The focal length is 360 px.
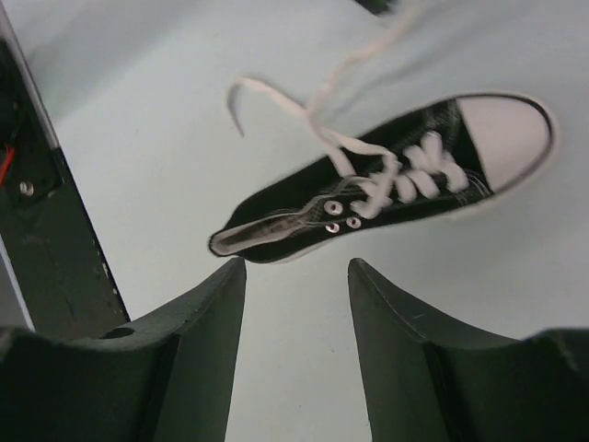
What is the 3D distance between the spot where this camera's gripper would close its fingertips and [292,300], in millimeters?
180

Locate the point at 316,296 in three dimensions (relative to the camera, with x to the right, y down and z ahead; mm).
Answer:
(15, 63, 316)

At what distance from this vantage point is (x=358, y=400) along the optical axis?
306 mm

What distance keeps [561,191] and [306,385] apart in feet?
0.843

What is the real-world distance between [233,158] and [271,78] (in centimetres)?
8.1

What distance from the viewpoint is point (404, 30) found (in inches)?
11.57

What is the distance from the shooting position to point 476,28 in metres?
0.279

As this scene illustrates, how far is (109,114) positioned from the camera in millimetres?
378

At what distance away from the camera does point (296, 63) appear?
32.0 cm

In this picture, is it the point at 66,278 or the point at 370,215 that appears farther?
the point at 66,278

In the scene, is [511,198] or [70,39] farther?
[70,39]

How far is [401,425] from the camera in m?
0.077

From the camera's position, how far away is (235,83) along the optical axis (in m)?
0.337

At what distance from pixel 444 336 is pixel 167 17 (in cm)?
40.1

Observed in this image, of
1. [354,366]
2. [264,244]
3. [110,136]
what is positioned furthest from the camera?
[110,136]

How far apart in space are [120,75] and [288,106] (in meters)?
0.192

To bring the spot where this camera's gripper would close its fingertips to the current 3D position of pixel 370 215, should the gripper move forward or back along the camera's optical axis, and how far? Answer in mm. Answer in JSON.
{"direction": "forward", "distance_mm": 89}

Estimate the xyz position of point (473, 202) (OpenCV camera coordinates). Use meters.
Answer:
(0.122, -0.015, 0.251)

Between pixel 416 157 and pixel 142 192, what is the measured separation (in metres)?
0.270

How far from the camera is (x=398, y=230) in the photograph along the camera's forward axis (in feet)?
0.972

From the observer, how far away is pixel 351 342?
1.009ft

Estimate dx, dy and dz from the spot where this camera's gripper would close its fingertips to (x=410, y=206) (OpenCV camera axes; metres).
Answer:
(0.079, -0.029, 0.101)

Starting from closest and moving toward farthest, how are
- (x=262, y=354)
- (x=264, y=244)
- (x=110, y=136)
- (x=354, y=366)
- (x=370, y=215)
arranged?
(x=370, y=215), (x=264, y=244), (x=354, y=366), (x=262, y=354), (x=110, y=136)

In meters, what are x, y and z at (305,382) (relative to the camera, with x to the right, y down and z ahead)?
(0.006, 0.141, 0.319)

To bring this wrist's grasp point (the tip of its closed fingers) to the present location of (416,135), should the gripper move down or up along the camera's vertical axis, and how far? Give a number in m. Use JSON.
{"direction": "up", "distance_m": 0.080}

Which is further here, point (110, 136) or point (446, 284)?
point (110, 136)

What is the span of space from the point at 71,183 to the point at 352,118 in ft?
1.013
